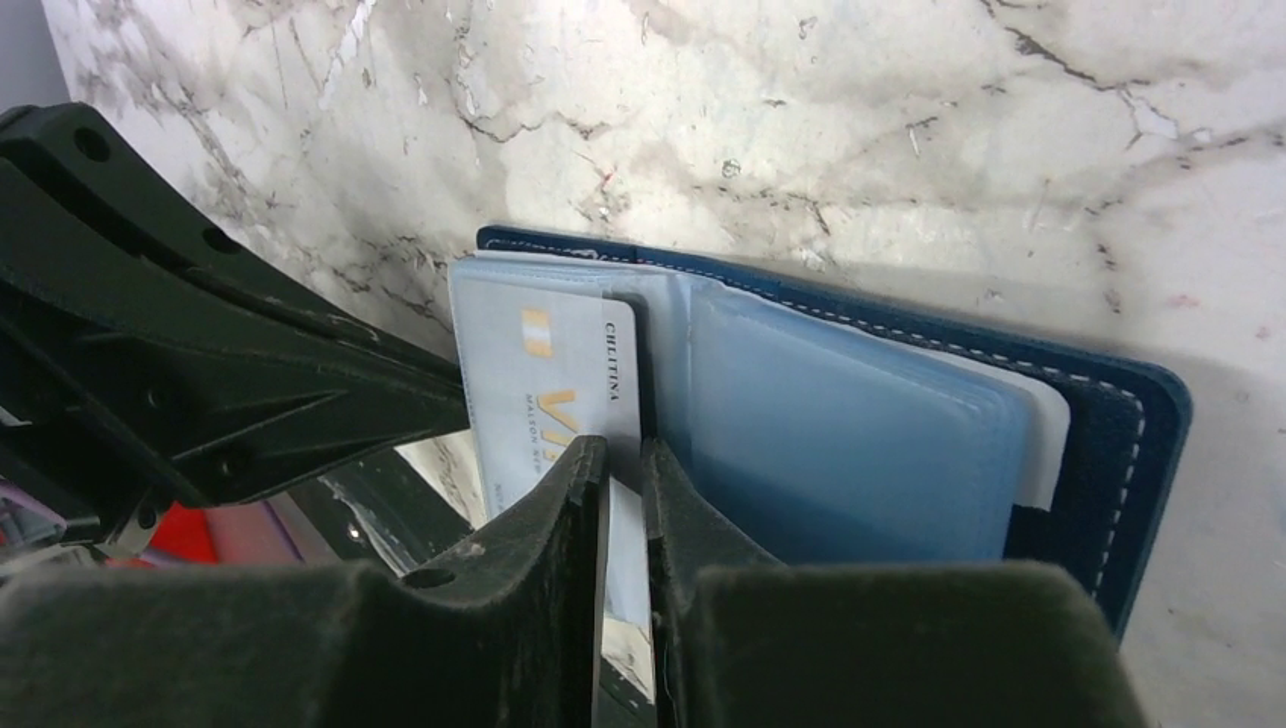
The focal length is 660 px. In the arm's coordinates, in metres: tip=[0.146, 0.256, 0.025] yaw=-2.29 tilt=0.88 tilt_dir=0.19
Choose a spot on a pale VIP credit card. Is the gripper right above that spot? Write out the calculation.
Pale VIP credit card: at (546, 342)
Spot straight below the gripper: (661, 432)
Offset right in the picture ≈ -0.018 m
Offset up in the picture ≈ 0.023 m
Picture right, in the arm's axes = (cos(yaw), sin(yaw)) = (cos(-2.29), sin(-2.29)) = (-0.659, -0.752)
Picture up, in the arm's axes = (-sin(yaw), cos(yaw)) = (0.752, -0.659)
Move = offset right × picture right + offset up × picture up = -0.018 × (-0.659, -0.752) + 0.023 × (0.752, -0.659) = (0.029, -0.002) m
New position = tip + move = (0.146, 0.256) + (0.029, -0.002) = (0.175, 0.254) m
Distance to move = √(0.029² + (-0.002)²) = 0.029 m
Lined up (within 0.02 m)? 0.029 ≥ 0.02, so no
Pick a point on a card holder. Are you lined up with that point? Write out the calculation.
Card holder: at (1091, 534)
Spot straight below the gripper: (661, 432)
Offset right in the picture ≈ 0.087 m
Offset up in the picture ≈ 0.014 m, after correcting for the viewing angle (in raw pixels, the point is below the landing spot)
Picture right, in the arm's axes = (cos(yaw), sin(yaw)) = (cos(-2.29), sin(-2.29)) = (-0.659, -0.752)
Picture up, in the arm's axes = (-sin(yaw), cos(yaw)) = (0.752, -0.659)
Move = offset right × picture right + offset up × picture up = 0.087 × (-0.659, -0.752) + 0.014 × (0.752, -0.659) = (-0.047, -0.075) m
New position = tip + move = (0.146, 0.256) + (-0.047, -0.075) = (0.099, 0.181) m
Distance to move = √((-0.047)² + (-0.075)²) = 0.089 m
Lined up (within 0.02 m)? 0.089 ≥ 0.02, so no
